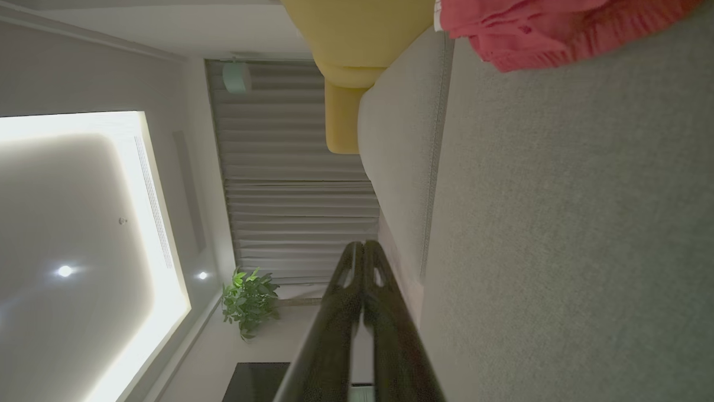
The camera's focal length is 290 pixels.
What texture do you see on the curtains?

Long parallel folds

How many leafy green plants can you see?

You can see one leafy green plant.

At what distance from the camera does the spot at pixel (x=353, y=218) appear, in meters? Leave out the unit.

4.01

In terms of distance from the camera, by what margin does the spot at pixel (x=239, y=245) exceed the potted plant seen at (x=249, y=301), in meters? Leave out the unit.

0.82

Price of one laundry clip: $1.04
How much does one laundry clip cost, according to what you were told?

One laundry clip costs $1.04.

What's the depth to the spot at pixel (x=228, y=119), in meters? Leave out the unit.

3.64

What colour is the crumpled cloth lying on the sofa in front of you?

The crumpled cloth is pinkish red.

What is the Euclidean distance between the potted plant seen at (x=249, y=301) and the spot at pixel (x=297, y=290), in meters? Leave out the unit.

0.77

